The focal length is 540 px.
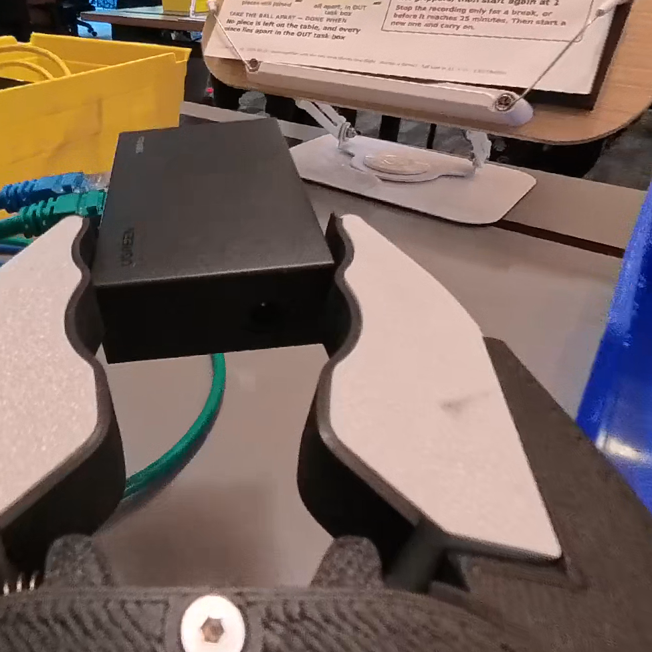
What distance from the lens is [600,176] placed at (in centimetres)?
280.7

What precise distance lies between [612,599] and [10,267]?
102 millimetres

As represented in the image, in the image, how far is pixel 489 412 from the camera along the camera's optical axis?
8.6 cm

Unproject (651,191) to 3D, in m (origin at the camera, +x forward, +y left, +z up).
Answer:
(0.236, -0.122, 0.055)

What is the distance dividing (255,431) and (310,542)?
5.3 cm

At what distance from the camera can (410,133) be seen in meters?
2.942

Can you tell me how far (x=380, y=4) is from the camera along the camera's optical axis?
391 mm

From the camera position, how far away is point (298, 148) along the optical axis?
0.573m

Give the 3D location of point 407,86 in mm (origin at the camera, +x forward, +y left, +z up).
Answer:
(375, -53, 169)

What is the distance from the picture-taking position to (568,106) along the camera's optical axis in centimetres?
36.7

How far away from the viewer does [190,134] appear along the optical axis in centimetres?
16.0

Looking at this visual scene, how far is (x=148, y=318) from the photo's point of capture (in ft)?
0.367

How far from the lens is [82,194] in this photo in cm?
15.0

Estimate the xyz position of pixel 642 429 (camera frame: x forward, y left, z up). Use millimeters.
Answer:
(279, -132, -41)
